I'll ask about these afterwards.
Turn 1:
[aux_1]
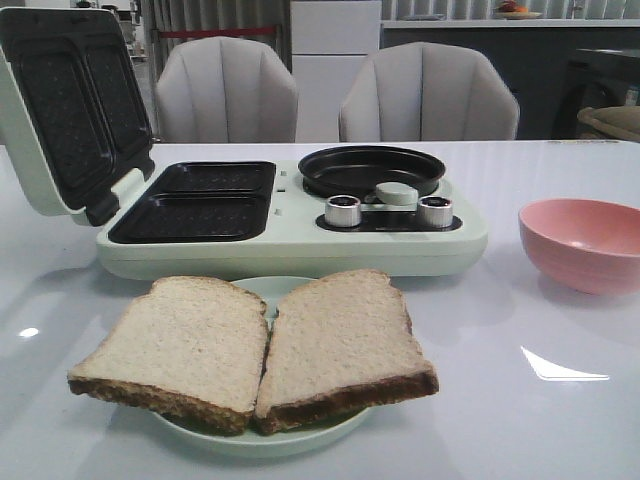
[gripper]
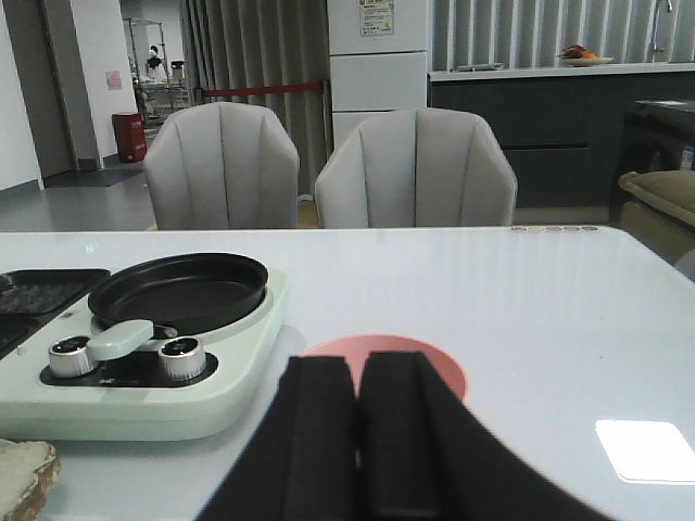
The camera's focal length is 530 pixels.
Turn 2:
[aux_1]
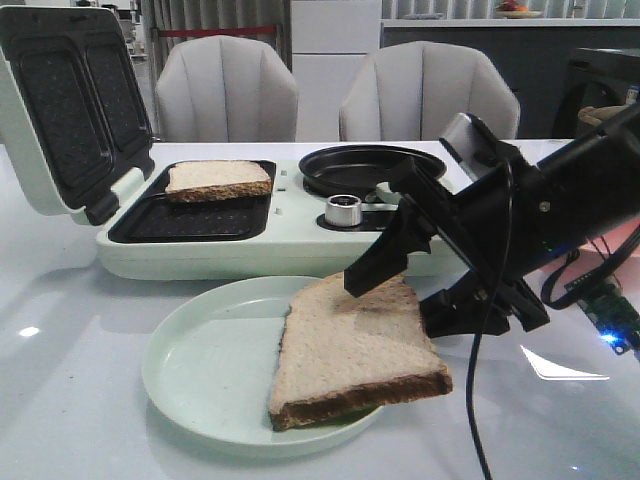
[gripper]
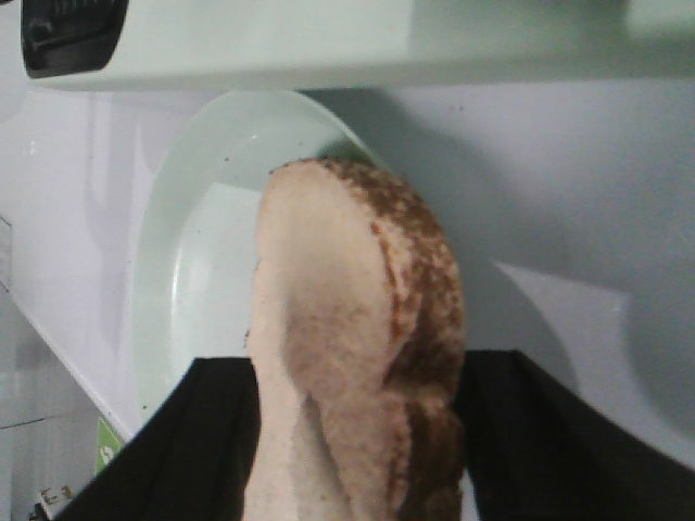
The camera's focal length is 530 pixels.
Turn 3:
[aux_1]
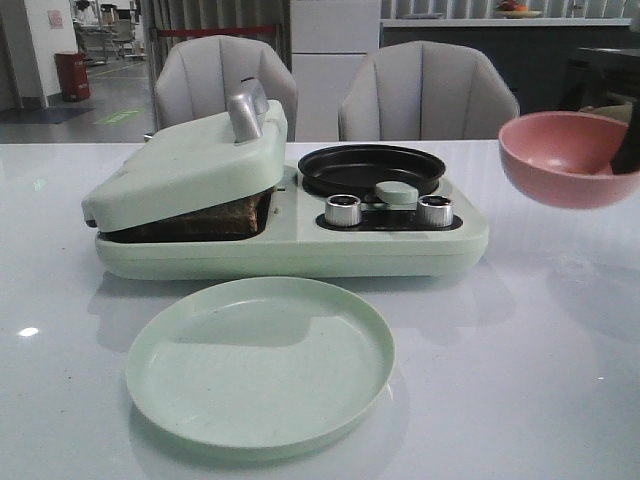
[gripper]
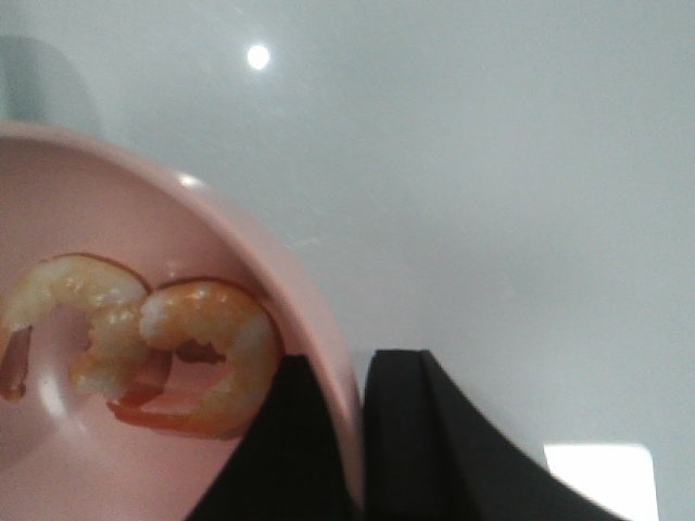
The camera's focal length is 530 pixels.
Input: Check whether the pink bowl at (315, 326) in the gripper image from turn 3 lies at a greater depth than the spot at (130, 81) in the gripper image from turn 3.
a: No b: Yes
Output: a
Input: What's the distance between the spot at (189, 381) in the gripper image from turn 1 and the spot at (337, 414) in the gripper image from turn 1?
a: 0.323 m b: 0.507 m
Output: a
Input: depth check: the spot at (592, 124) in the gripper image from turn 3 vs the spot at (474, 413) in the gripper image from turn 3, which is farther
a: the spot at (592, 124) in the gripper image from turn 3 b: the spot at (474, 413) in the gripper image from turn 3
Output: a
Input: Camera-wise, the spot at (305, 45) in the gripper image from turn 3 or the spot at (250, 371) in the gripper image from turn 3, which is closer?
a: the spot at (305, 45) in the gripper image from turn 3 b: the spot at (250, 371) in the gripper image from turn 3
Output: b
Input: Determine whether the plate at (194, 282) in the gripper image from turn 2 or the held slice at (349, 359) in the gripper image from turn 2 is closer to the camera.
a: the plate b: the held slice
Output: b
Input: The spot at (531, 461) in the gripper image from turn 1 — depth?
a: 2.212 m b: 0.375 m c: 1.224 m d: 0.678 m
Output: b
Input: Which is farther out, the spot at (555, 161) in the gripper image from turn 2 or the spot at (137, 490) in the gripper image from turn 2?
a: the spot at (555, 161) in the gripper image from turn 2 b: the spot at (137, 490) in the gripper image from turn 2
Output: a
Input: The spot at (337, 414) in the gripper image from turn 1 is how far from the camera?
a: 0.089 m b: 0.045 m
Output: a
